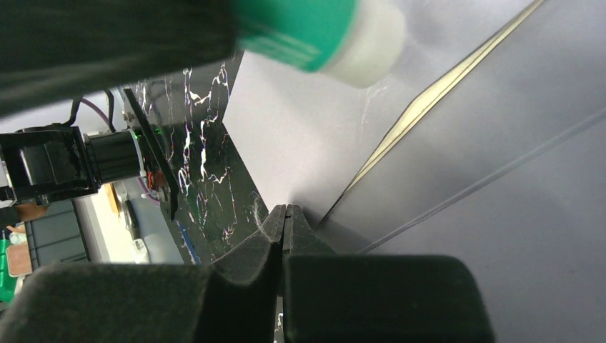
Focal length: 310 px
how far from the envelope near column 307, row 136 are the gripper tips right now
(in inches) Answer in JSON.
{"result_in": 1.6}
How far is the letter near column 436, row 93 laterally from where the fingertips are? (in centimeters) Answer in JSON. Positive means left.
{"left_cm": -4.3}
